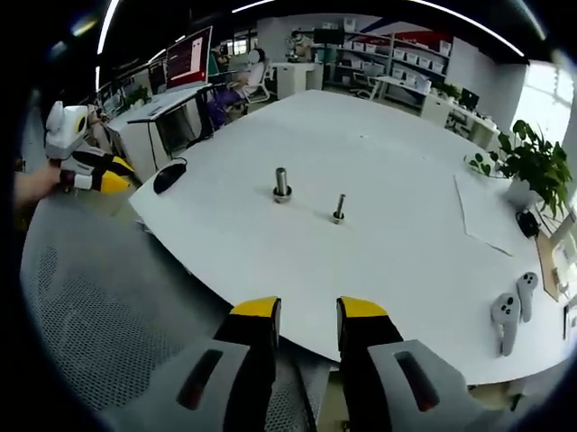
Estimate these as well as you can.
Operator: Please tell me the depth of pixel column 264, row 249 as seen from the camera. Answer in a sentence.
Robot: The distance between the lens and pixel column 264, row 249 is 0.298 m.
Operator: what's the real distance the thicker stud at column 282, row 184 to the black mouse at column 169, row 176
Answer in a sentence.
Robot: In the real scene, the thicker stud at column 282, row 184 and the black mouse at column 169, row 176 are separated by 0.331 m, point to point.
Operator: Which lies at a shorter distance from the camera: the thinner stud at column 339, row 213 or the black mouse at column 169, row 176? Answer in a sentence.
Robot: Of the thinner stud at column 339, row 213 and the black mouse at column 169, row 176, the one in front from the camera's view is the thinner stud.
Operator: Looking at this photo, what's the depth of the thicker stud at column 282, row 184? Answer in a sentence.
Robot: In this image, the depth of the thicker stud at column 282, row 184 is roughly 0.342 m.
Operator: What's the depth of pixel column 247, row 101 in this frame? Answer in a sentence.
Robot: The z-distance from the camera to pixel column 247, row 101 is 2.025 m.
